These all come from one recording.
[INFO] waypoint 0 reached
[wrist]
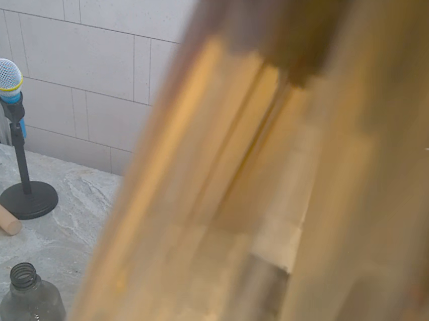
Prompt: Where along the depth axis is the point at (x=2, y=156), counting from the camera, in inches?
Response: Approximately 31.1in.

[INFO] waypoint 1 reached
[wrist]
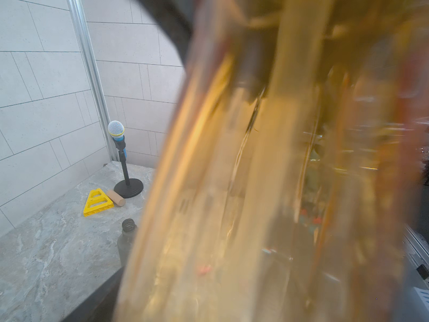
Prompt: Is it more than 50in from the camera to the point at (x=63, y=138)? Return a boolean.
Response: False

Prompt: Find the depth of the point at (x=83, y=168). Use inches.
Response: Approximately 30.6in.

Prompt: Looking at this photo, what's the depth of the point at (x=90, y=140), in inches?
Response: Approximately 31.2in.

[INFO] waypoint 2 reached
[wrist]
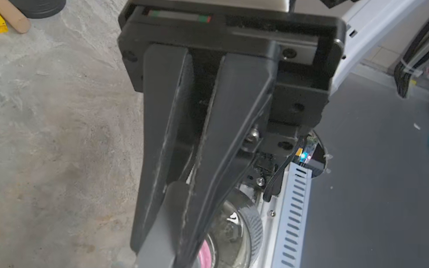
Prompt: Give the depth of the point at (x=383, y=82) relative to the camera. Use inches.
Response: Approximately 27.2in.

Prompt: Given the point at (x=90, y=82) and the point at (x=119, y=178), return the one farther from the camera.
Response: The point at (x=90, y=82).

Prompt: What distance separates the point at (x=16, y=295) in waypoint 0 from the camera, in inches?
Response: Approximately 14.4in.

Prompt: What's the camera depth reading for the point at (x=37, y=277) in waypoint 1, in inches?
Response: Approximately 17.1in.

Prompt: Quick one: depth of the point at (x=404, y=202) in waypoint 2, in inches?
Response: Approximately 20.7in.

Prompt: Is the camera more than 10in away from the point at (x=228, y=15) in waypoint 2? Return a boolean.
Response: False

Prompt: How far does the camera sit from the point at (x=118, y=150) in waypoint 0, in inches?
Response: Approximately 32.0in.

